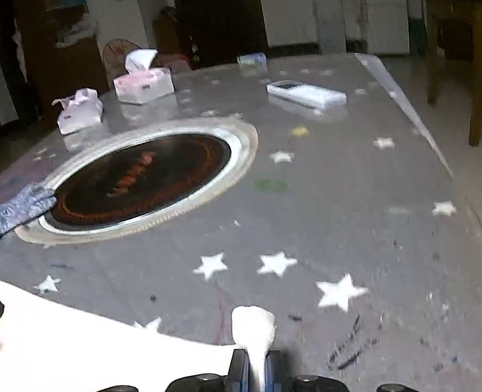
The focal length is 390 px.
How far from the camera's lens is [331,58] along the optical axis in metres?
0.858

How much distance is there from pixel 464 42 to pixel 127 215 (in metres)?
3.997

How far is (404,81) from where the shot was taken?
119.70 inches

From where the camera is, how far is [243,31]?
14.956 ft

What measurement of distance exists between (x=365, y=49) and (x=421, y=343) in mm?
4474

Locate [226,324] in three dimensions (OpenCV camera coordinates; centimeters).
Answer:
(-0.9, 7.5, 22.1)

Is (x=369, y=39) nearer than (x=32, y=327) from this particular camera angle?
No

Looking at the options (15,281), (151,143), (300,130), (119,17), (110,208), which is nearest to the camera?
(15,281)

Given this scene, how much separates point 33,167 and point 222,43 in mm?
4450

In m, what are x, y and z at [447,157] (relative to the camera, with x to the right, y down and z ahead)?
(1.030, -0.228, 1.770)

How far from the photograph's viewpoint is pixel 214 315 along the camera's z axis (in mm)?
230

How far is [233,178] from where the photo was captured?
38.9 cm

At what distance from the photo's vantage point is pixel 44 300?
10.41 inches

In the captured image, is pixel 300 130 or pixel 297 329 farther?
pixel 300 130

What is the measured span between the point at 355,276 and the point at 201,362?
11.1 cm

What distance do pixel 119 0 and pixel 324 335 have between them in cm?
434.6

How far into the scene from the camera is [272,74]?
77.9 cm

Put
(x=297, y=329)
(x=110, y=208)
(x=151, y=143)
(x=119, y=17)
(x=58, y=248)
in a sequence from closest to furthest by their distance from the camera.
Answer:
(x=297, y=329)
(x=58, y=248)
(x=110, y=208)
(x=151, y=143)
(x=119, y=17)

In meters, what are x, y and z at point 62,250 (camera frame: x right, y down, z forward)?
(-0.167, 0.046, 0.336)

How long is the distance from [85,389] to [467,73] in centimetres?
393.1

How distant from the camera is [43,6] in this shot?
3.060 m

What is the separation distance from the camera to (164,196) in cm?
39.2

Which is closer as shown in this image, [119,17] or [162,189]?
[162,189]
